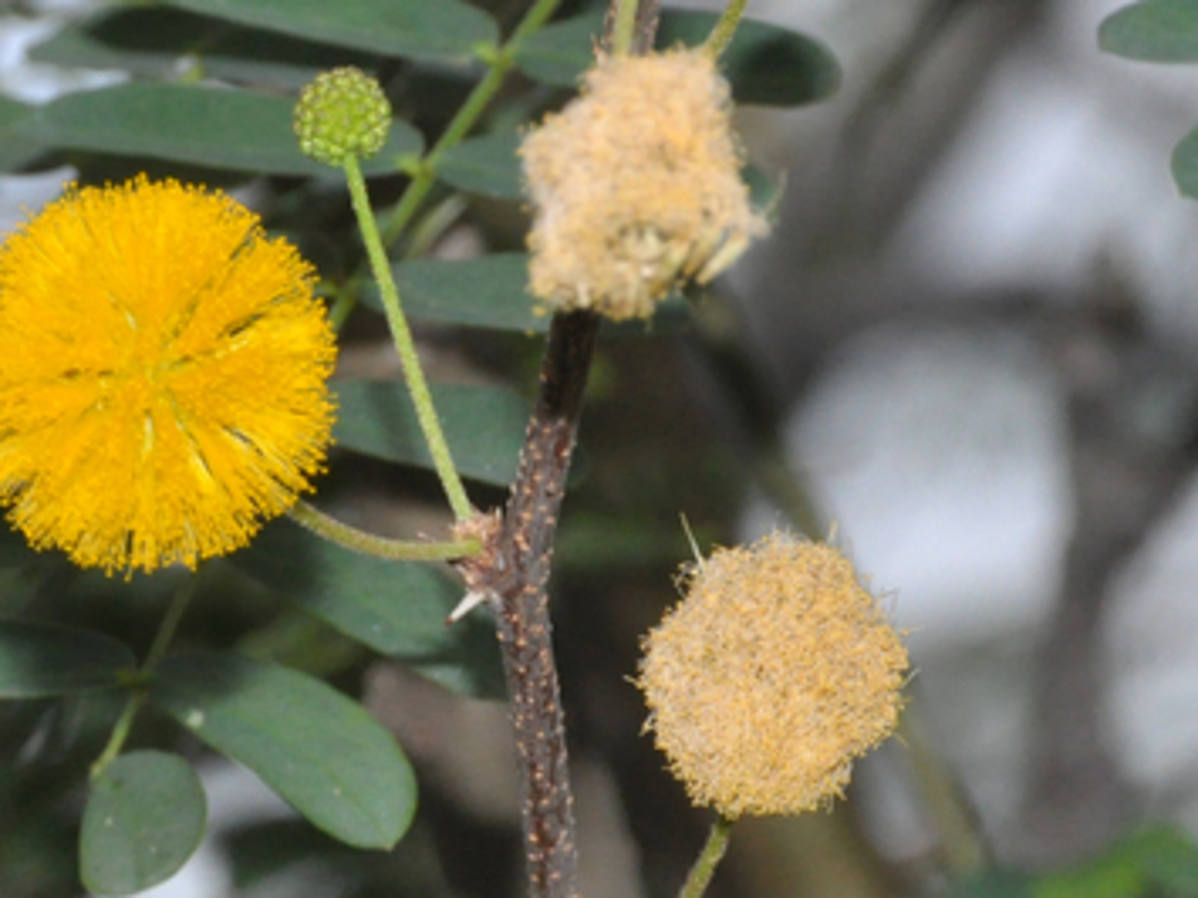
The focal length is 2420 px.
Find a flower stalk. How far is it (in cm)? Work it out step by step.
Location: (406, 346)
Edge pixels: (345, 160), (464, 518)
Apparent size = √((464 - 345)² + (518 - 160)²) = 377 px
Actual size ≈ 1.2 cm
Distance from the camera = focal length · actual size / apparent size = 2420 · 1.2 / 377 = 7.7 cm
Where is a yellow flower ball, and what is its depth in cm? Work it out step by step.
Location: (143, 376)
Edge pixels: (129, 572), (156, 183)
Apparent size = √((156 - 129)² + (572 - 183)²) = 390 px
Actual size ≈ 1.2 cm
Distance from the camera = focal length · actual size / apparent size = 2420 · 1.2 / 390 = 7.4 cm
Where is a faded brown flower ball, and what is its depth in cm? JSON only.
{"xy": [771, 676], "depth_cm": 7.8}
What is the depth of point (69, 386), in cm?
7.6
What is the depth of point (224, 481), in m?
0.077
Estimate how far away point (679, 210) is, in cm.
6.6
